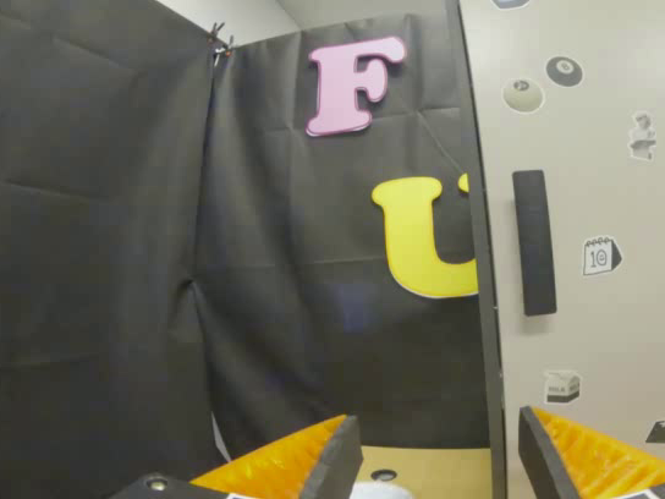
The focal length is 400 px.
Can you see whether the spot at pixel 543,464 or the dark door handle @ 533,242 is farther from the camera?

The more distant is the dark door handle @ 533,242.

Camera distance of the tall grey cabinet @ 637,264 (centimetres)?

31.5cm or so.

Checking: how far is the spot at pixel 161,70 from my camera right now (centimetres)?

The spot at pixel 161,70 sits about 104.2cm away.

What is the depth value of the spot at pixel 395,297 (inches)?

The camera is 37.0in from the spot at pixel 395,297.

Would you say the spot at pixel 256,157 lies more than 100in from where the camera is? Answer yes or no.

no

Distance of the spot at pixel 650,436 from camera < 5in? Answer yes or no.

no

